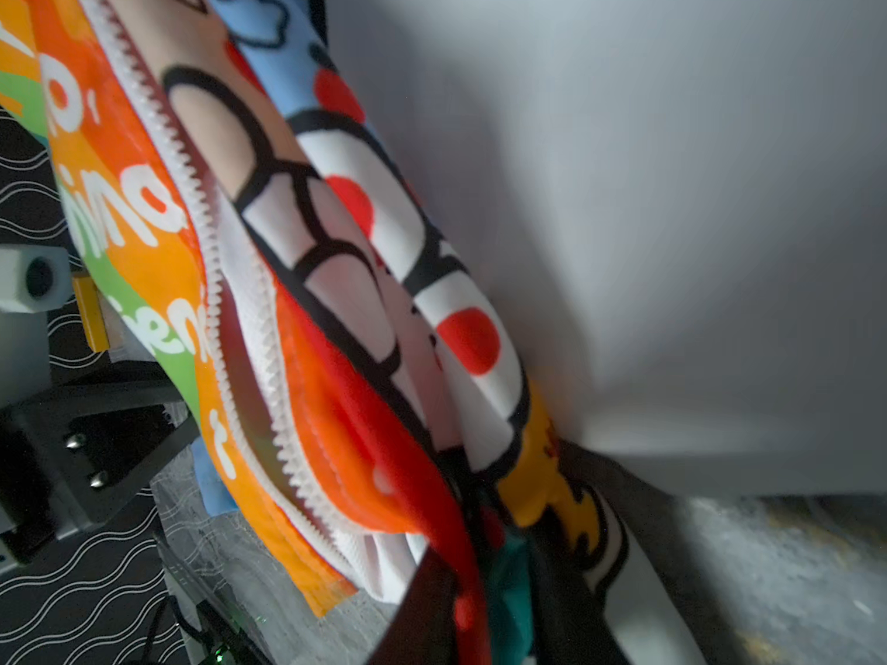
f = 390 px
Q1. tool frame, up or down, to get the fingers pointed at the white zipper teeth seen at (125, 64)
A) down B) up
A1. B) up

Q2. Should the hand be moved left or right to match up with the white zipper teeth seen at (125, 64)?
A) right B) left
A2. B) left

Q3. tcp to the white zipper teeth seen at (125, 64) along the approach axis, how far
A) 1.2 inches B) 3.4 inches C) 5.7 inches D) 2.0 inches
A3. D) 2.0 inches

